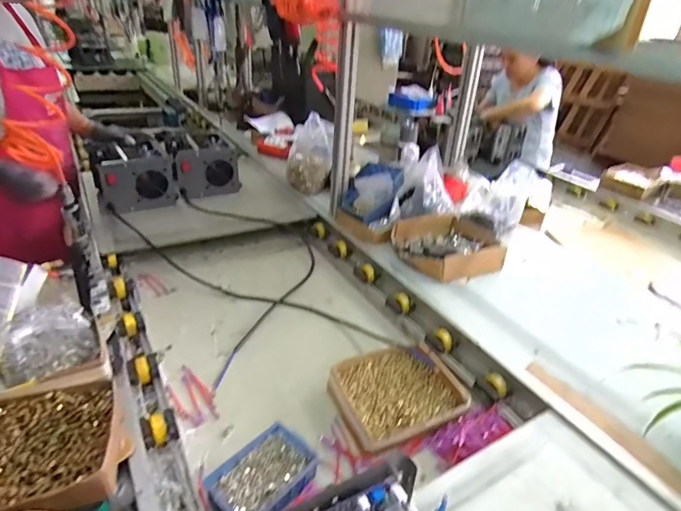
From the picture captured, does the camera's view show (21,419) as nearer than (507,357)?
Yes

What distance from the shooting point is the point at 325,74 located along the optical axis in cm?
123.9

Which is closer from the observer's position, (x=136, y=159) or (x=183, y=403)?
(x=183, y=403)

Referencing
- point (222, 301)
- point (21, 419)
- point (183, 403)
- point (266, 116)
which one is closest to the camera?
point (21, 419)

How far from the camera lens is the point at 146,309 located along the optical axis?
3.524 ft

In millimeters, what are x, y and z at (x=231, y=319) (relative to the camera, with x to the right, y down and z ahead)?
(-251, 149, 1033)

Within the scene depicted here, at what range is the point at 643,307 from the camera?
1.027 meters

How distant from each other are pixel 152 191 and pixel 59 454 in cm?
97.2

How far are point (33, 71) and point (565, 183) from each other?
193.3 cm

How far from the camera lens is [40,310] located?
743mm

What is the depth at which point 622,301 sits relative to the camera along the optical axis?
1051 millimetres

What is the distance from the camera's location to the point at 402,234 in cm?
124.1

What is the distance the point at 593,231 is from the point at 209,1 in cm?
183.1

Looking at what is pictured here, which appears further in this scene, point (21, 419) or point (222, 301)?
point (222, 301)

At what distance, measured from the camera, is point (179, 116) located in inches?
103.38

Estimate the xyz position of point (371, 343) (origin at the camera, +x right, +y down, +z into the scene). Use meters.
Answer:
(0.067, 0.186, 0.931)

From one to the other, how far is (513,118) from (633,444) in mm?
1542

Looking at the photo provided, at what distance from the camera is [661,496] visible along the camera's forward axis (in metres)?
0.607

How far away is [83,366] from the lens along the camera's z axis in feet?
2.318

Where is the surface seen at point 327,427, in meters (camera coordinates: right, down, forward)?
(-0.022, 0.311, 0.802)

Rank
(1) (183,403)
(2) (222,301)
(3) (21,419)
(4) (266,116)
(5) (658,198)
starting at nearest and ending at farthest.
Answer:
(3) (21,419)
(1) (183,403)
(2) (222,301)
(5) (658,198)
(4) (266,116)

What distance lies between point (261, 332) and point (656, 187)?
164.3 centimetres

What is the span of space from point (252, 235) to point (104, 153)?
0.535 meters
